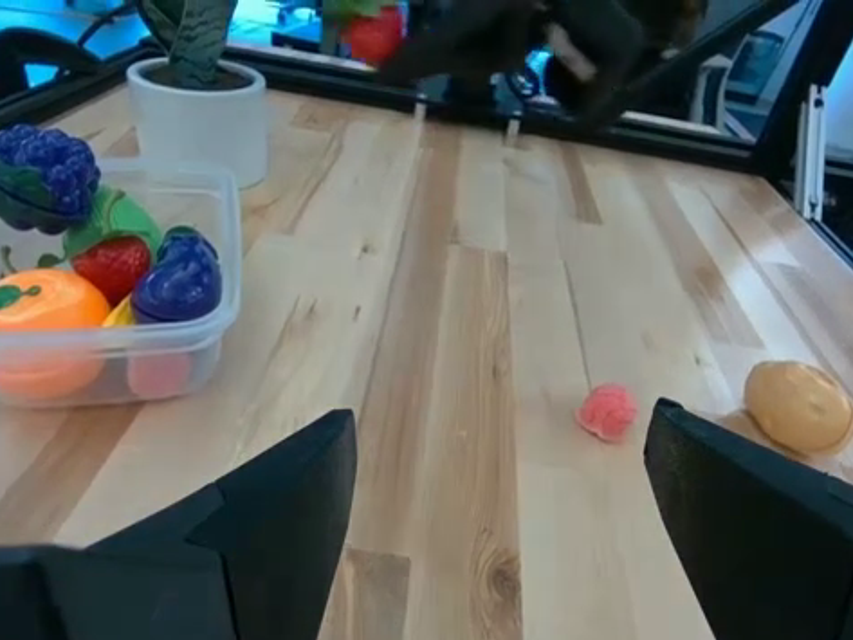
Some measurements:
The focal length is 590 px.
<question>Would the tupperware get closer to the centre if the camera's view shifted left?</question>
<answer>yes</answer>
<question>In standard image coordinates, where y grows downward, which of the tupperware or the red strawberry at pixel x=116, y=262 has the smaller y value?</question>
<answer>the red strawberry</answer>
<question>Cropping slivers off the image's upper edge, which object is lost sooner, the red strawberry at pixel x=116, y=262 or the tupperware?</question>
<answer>the red strawberry</answer>
